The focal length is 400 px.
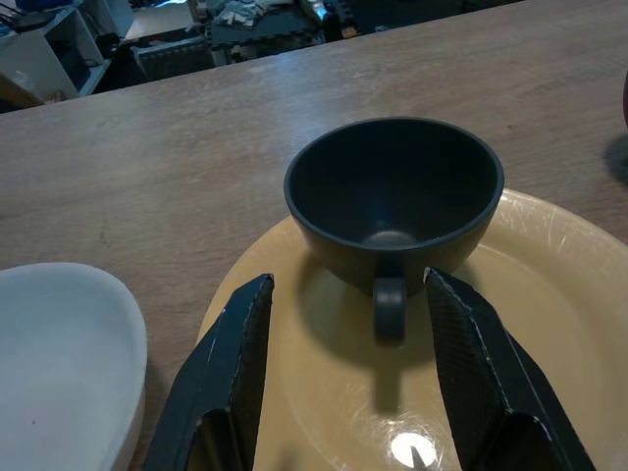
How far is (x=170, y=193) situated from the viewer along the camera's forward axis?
13.37 inches

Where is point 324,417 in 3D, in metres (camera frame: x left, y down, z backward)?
(0.000, 0.080, -0.180)

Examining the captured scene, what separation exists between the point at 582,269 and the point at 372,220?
4.41 inches

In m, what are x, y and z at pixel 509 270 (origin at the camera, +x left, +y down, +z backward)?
(-0.100, 0.018, -0.219)

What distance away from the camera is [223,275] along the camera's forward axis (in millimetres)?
262

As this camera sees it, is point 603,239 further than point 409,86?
No

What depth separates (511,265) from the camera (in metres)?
0.220

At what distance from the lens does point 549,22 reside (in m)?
0.469

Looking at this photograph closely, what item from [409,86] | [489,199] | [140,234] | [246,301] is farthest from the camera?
[409,86]

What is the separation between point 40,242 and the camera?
0.321 m

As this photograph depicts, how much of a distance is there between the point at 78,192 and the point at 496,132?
366 mm

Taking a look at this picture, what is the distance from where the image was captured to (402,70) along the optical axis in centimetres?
44.3

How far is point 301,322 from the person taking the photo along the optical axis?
21.4cm

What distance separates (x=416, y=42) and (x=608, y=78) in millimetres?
210

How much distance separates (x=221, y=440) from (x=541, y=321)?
178 millimetres

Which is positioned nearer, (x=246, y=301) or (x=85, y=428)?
(x=246, y=301)

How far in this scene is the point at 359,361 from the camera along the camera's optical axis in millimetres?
196

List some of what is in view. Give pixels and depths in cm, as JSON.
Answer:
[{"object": "cup", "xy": [394, 201], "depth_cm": 24.6}]
